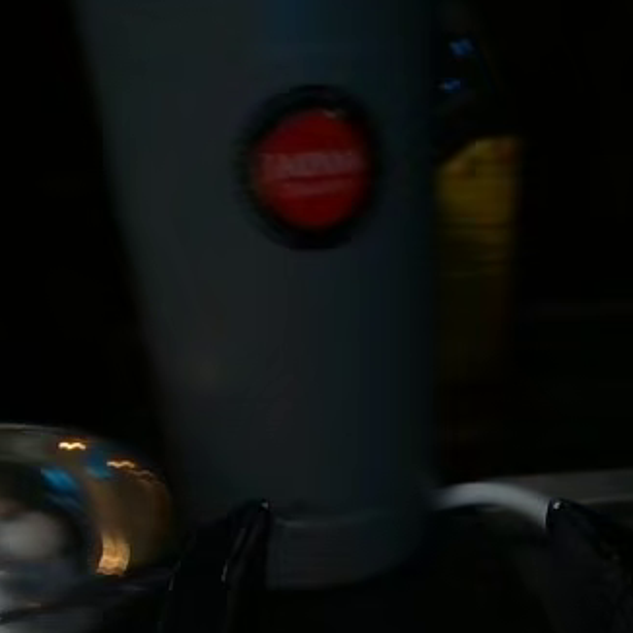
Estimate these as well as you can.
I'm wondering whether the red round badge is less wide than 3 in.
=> Yes
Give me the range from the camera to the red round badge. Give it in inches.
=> 10
